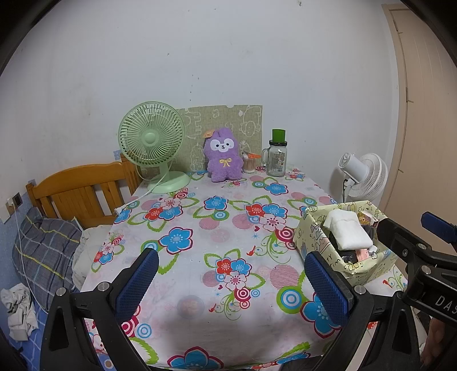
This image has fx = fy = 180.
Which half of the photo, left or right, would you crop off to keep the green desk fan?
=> right
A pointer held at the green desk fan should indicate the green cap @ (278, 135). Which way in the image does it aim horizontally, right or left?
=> right
